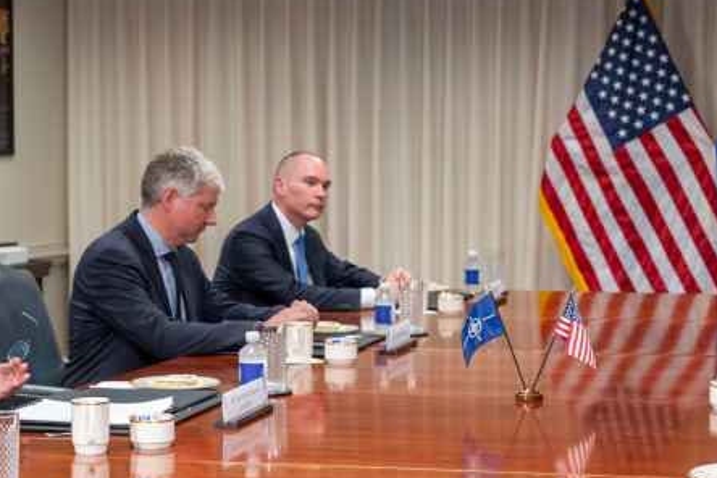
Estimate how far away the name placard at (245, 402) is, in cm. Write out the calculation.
Opposite edges: (219, 414), (269, 394)
Physical size ~ 11.9 cm
Size in the image = sqrt((269 - 219)**2 + (414 - 394)**2) = 54 px
Focal length ~ 1690 px
Depth = focal length * physical size / size in the image = 1690 * 11.9 / 54 = 372.4 cm
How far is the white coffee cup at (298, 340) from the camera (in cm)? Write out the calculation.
Opposite edges: (298, 321), (298, 365)
Physical size ~ 12.5 cm
Size in the image = 365 - 321 = 44 px
Depth = focal length * physical size / size in the image = 1690 * 12.5 / 44 = 480.1 cm
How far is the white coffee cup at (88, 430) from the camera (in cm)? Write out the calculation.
Opposite edges: (90, 396), (90, 457)
Physical size ~ 11.9 cm
Size in the image = 457 - 396 = 61 px
Depth = focal length * physical size / size in the image = 1690 * 11.9 / 61 = 329.7 cm
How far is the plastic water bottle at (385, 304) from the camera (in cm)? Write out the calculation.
Opposite edges: (386, 281), (384, 327)
Physical size ~ 15.1 cm
Size in the image = sqrt((386 - 384)**2 + (327 - 281)**2) = 46 px
Depth = focal length * physical size / size in the image = 1690 * 15.1 / 46 = 554.8 cm
